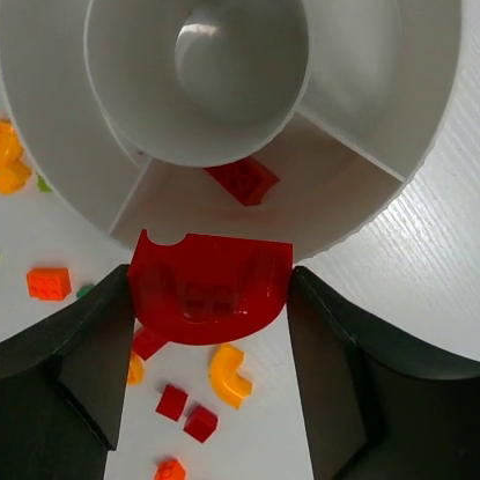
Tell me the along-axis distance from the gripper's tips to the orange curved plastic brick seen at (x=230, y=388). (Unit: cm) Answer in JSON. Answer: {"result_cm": 1.8}
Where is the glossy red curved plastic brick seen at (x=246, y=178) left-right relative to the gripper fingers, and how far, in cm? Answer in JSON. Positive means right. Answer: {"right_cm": 1.5}
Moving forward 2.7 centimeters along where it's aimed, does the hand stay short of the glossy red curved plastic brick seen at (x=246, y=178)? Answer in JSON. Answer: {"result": true}
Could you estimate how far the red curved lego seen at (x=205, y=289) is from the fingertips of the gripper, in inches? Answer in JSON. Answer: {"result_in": 0.6}
